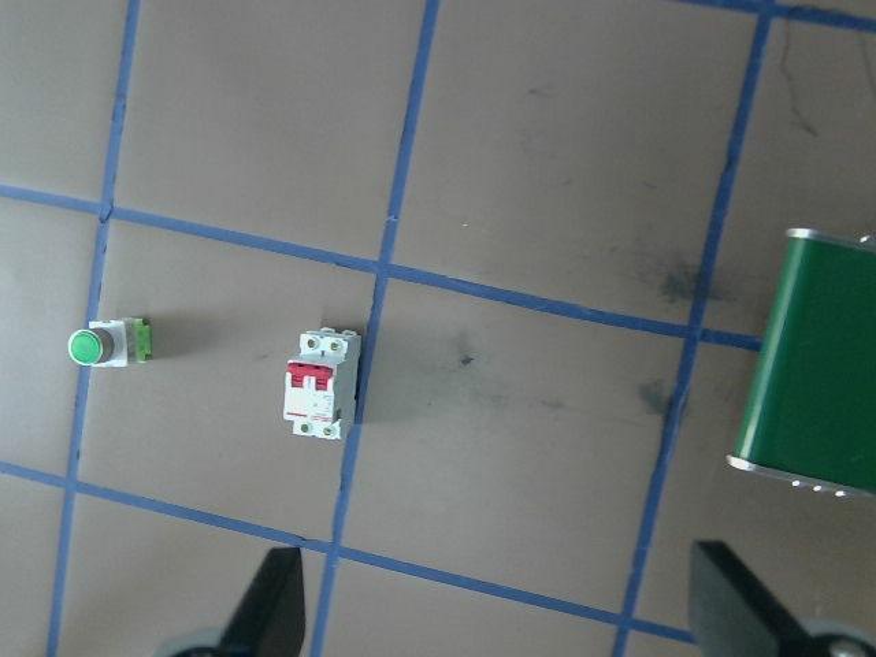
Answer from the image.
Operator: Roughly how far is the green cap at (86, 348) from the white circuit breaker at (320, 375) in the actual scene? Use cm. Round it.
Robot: 18 centimeters
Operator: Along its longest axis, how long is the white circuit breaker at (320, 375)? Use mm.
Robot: 83 millimeters
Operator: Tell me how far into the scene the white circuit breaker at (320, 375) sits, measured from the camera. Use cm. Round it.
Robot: 45 centimeters
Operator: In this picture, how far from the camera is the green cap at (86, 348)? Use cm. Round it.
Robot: 47 centimeters
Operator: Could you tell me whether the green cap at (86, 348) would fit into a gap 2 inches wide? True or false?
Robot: True
